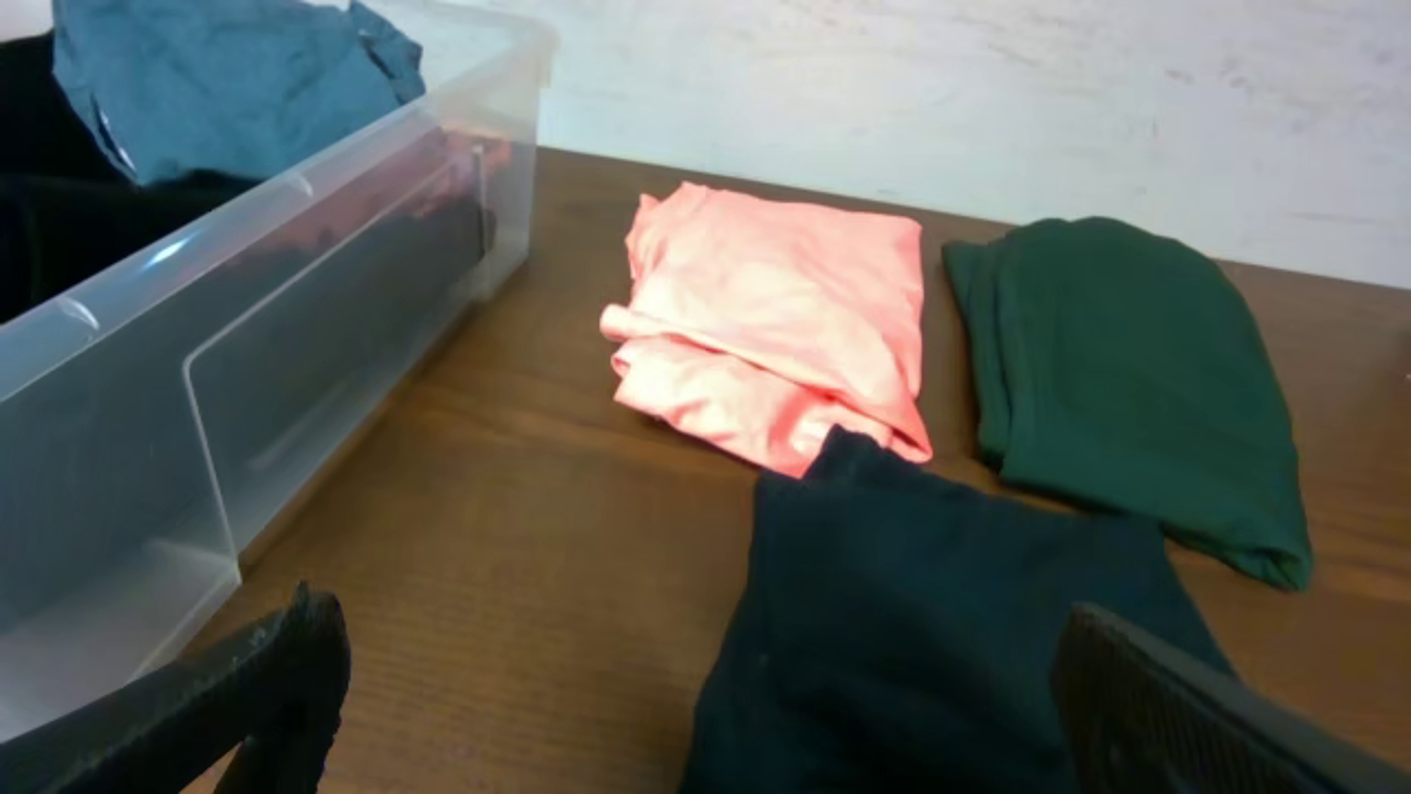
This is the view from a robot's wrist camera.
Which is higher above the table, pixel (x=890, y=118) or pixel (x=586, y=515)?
It's pixel (x=890, y=118).
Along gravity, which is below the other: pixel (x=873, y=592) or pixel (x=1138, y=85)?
Pixel (x=873, y=592) is lower.
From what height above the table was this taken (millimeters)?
The camera is at 236 millimetres.
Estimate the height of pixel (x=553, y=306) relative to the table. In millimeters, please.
It's 0 millimetres up.
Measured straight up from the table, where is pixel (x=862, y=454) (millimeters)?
It's 23 millimetres up.
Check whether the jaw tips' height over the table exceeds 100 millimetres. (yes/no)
Yes.
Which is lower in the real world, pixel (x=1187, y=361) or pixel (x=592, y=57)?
Pixel (x=1187, y=361) is lower.
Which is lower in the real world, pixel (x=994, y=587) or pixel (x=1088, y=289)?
Pixel (x=994, y=587) is lower.
